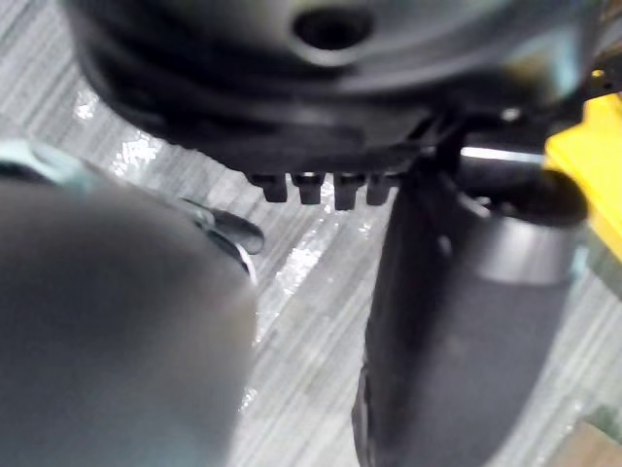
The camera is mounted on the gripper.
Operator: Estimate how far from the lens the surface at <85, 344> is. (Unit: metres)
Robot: Roughly 0.079 m.
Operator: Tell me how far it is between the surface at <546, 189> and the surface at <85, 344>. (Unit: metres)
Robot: Approximately 0.114 m.
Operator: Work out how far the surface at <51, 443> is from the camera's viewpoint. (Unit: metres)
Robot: Roughly 0.088 m.
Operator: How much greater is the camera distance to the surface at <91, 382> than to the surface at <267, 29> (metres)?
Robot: Around 0.038 m deeper.
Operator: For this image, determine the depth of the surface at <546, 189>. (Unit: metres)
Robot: The camera is 0.049 m from the surface at <546, 189>.
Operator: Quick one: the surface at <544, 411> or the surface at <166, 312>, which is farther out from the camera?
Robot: The surface at <544, 411> is the farther one.
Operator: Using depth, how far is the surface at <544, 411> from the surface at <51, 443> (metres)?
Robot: Roughly 1.094 m in a straight line.
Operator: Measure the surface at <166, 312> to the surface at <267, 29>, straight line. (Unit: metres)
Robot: I get 0.112 m.
